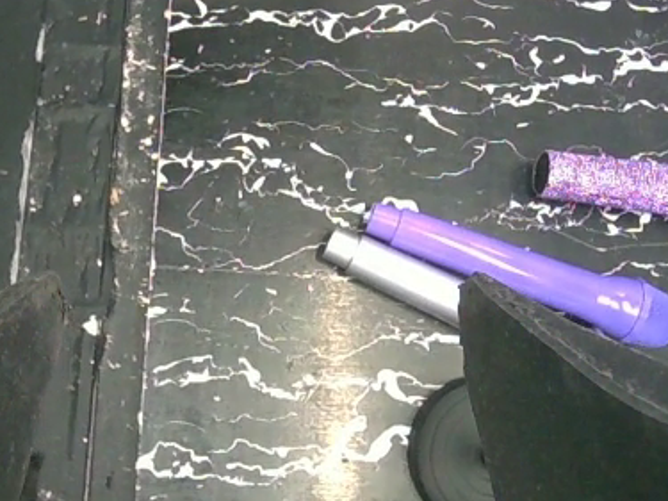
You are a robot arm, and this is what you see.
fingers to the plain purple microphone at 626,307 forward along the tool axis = 18 cm
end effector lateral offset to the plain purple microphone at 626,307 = 26 cm right
